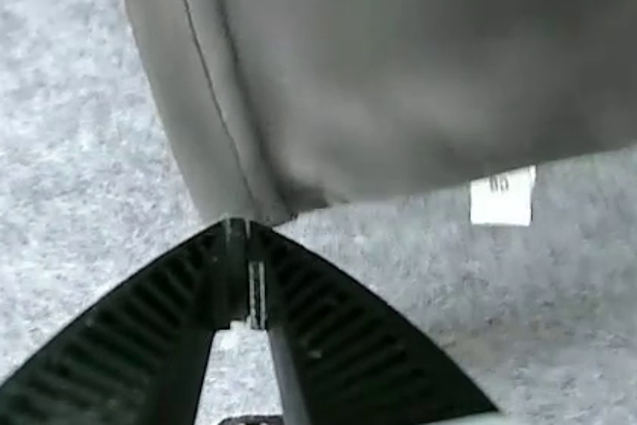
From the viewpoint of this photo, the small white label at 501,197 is 18.7 centimeters away.
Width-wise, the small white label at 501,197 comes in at 1.7 centimeters.
